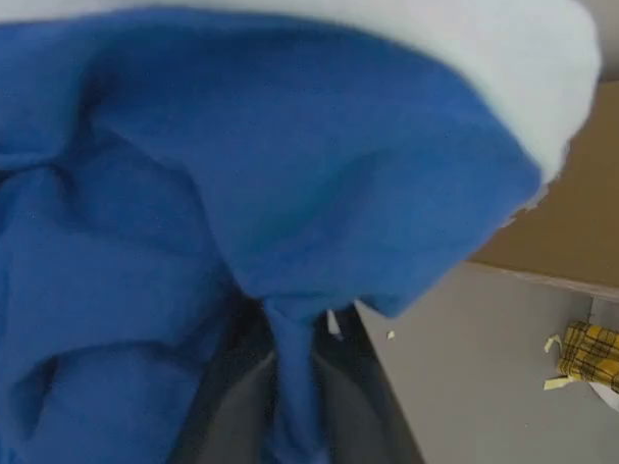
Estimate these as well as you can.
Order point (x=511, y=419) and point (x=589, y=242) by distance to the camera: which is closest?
Point (x=589, y=242)
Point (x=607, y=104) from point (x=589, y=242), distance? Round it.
18 cm
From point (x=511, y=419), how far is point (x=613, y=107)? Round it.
56 cm
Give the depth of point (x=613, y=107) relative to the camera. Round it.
65 cm
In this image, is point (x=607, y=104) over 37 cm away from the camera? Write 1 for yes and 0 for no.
1
